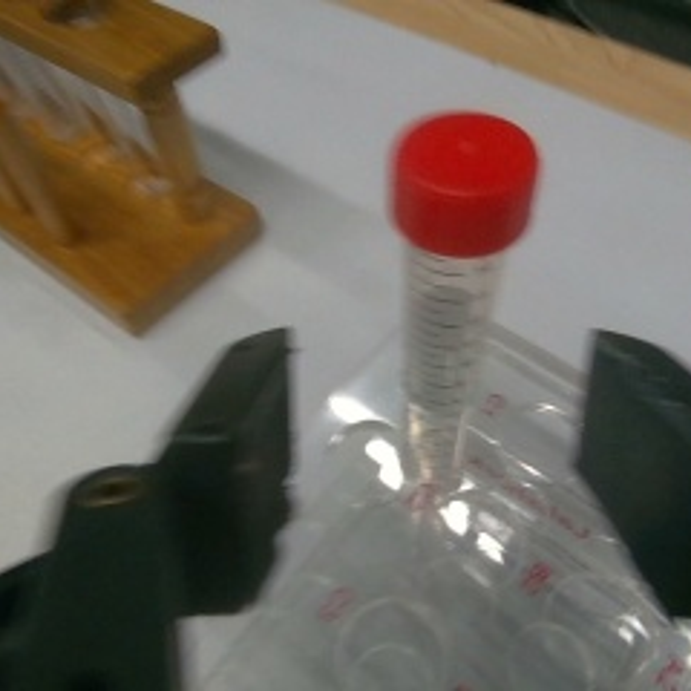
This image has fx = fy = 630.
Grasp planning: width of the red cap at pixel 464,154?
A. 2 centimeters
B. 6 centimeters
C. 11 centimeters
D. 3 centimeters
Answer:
A
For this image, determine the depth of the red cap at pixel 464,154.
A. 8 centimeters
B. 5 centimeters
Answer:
A
